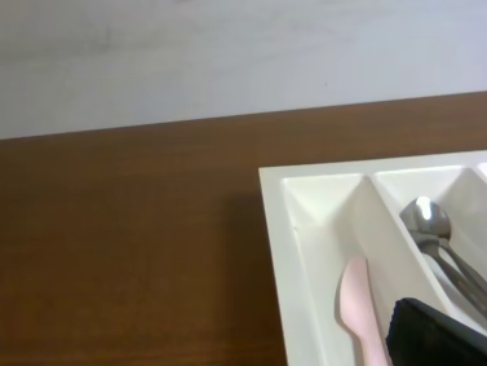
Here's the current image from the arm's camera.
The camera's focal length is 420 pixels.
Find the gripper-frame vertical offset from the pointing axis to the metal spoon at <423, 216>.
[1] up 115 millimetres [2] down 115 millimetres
[2] down 115 millimetres
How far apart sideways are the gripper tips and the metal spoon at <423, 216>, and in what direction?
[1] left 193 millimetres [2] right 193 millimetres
[2] right 193 millimetres
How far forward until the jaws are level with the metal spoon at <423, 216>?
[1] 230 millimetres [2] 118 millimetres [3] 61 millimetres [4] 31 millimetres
[1] 230 millimetres
